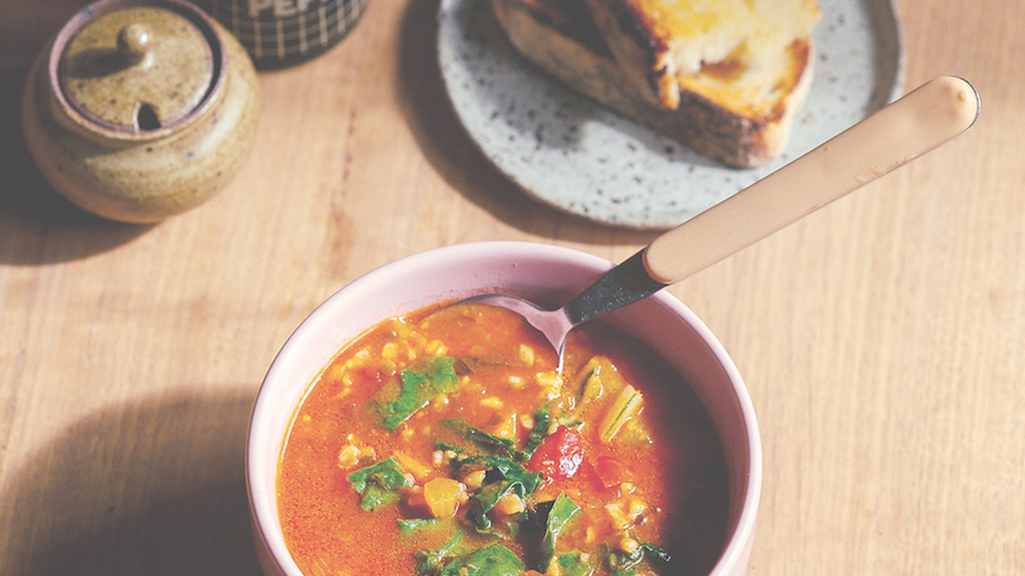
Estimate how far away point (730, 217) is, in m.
0.735
